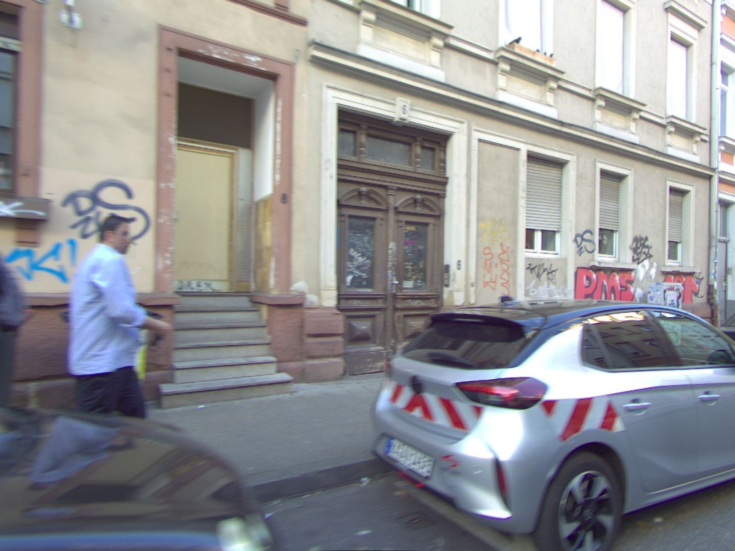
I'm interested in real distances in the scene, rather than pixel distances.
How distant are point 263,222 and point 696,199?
37.0ft

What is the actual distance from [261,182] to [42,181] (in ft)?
7.98

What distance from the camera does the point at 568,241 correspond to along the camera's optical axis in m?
8.83

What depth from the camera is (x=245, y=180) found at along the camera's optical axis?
6647 mm

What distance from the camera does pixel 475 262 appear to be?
7.57 meters

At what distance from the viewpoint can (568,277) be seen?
875cm

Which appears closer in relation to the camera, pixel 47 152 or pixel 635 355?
pixel 635 355

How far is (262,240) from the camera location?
21.6 feet

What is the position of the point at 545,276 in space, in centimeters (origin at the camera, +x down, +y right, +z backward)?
(1, 335, -847)

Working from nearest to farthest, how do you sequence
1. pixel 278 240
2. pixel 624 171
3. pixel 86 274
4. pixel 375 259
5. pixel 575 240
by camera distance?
pixel 86 274
pixel 278 240
pixel 375 259
pixel 575 240
pixel 624 171

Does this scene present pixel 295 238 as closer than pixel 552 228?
Yes

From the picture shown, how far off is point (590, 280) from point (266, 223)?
677cm

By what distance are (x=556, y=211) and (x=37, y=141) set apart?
8.20 metres

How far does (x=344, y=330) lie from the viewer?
6470mm

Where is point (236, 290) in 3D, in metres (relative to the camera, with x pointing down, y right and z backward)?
(0.21, -1.85, -6.38)

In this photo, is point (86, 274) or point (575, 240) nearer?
point (86, 274)

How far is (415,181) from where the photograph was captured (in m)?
7.12

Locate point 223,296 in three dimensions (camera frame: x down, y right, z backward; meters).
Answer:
(0.28, -1.99, -6.27)

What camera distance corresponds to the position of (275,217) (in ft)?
18.9

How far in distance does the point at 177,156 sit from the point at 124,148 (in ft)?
4.18

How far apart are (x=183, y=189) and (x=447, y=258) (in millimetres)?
4029

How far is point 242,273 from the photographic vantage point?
6.60m

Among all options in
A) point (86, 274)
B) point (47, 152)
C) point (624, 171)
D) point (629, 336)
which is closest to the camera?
point (86, 274)
